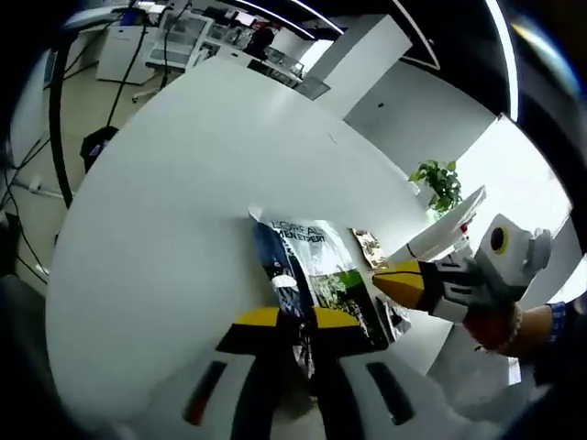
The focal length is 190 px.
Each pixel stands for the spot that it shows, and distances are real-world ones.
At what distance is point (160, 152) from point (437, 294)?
0.280 metres

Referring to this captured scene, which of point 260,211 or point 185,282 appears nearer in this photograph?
point 185,282

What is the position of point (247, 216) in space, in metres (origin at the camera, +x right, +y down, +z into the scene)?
(-0.042, -0.003, 0.161)

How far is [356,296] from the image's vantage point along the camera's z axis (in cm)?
15.5

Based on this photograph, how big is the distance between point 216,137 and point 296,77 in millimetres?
2815

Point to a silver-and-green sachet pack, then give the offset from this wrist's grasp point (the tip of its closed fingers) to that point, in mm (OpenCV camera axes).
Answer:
[316, 275], offset (18, -8, 19)

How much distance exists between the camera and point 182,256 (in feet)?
0.351

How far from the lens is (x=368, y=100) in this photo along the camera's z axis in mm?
3174

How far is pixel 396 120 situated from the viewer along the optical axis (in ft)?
8.875

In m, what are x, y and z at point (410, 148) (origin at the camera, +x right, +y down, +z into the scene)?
(1.787, -1.137, 2.512)

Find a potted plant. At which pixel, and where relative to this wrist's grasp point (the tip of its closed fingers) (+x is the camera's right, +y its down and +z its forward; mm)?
[438,181], offset (881, -288, 820)

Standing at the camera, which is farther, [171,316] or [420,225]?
[420,225]

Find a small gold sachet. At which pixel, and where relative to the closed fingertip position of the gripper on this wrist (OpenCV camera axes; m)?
(369, 246), offset (0.102, -0.015, 0.127)

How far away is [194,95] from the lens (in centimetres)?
24.1

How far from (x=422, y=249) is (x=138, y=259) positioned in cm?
32.3

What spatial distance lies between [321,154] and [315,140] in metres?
0.061

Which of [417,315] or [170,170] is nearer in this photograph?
[170,170]

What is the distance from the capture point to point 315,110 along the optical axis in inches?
30.60

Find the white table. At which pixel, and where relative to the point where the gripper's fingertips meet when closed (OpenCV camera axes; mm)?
(165, 211), offset (-92, -57, -8)

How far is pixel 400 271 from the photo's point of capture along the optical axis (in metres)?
0.158

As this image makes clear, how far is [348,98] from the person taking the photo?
2578mm
